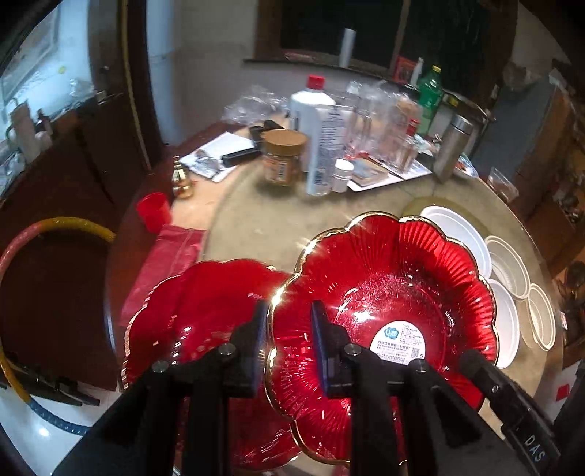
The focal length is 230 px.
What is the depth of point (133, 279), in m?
0.274
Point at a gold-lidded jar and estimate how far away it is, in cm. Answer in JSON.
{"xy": [283, 146], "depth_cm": 31.6}
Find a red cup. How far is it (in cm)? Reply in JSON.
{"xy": [153, 209], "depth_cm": 32.5}
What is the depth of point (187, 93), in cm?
121.3
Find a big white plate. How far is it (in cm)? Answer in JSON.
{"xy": [453, 225], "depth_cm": 31.4}
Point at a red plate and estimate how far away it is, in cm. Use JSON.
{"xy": [388, 278], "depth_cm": 14.5}
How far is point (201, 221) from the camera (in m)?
0.350
